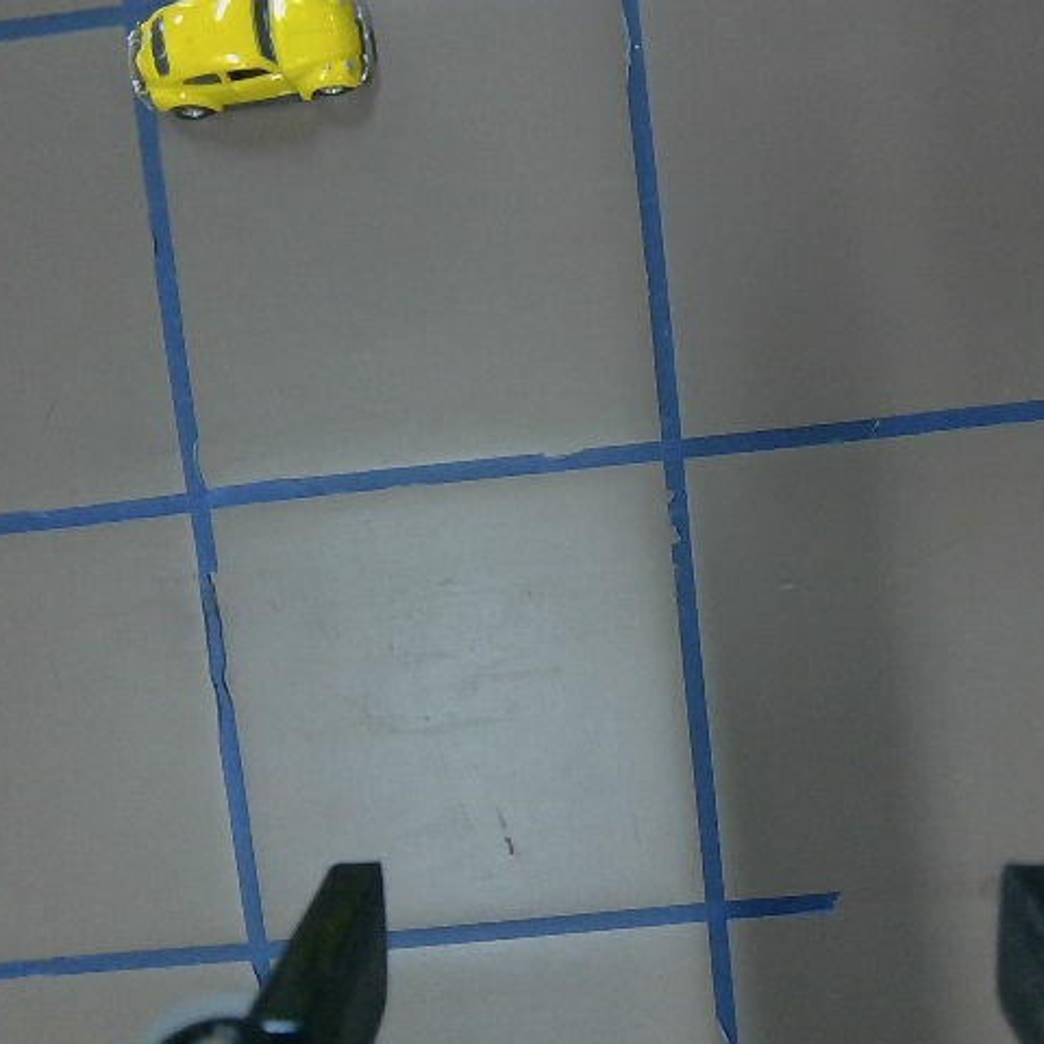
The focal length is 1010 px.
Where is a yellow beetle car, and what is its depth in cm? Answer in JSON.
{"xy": [205, 55], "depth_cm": 46.2}
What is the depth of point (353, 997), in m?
0.129
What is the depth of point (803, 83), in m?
0.489
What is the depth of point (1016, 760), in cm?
51.4
